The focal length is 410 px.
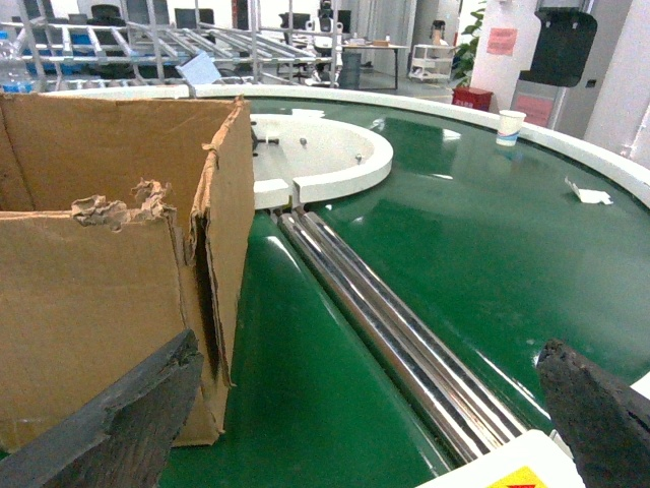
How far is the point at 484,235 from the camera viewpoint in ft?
2.199

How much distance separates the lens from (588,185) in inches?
36.06

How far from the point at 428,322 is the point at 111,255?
1.137ft

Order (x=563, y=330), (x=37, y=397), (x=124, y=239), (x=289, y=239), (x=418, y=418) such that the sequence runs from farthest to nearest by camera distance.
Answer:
(x=289, y=239) > (x=563, y=330) > (x=418, y=418) > (x=37, y=397) > (x=124, y=239)

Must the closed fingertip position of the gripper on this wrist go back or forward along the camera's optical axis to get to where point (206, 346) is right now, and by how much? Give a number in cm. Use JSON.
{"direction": "forward", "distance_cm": 17.0}

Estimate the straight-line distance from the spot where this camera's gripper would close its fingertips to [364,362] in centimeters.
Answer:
31.4

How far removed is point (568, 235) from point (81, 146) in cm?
74.9

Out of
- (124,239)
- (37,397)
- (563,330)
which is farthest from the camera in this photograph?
(563,330)

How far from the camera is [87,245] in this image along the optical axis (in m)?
0.202

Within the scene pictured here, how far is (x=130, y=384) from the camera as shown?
7.6 centimetres

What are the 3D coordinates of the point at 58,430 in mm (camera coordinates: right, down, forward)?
(-44, 29, 65)

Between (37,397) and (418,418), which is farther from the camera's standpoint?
(418,418)

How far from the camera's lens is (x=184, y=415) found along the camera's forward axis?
0.090 metres

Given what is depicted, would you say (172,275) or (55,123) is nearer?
(172,275)

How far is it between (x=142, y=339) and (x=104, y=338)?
0.022m

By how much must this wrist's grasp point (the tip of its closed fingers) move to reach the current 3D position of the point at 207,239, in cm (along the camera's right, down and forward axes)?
(-7.7, -3.0, 12.1)

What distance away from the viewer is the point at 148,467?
77 mm

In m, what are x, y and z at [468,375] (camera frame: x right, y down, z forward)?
(0.133, 0.119, 0.390)

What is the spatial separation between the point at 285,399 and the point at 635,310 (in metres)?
0.459

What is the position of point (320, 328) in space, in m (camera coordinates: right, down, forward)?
(-0.011, 0.083, 0.443)

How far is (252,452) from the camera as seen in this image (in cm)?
30.7

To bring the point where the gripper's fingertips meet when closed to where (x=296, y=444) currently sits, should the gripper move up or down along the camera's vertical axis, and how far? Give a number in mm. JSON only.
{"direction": "down", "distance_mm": 128}

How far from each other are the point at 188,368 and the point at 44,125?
51.2 centimetres

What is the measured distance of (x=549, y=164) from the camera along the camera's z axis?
1031 mm

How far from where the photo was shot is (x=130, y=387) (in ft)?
0.246

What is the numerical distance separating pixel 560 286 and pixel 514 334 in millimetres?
153
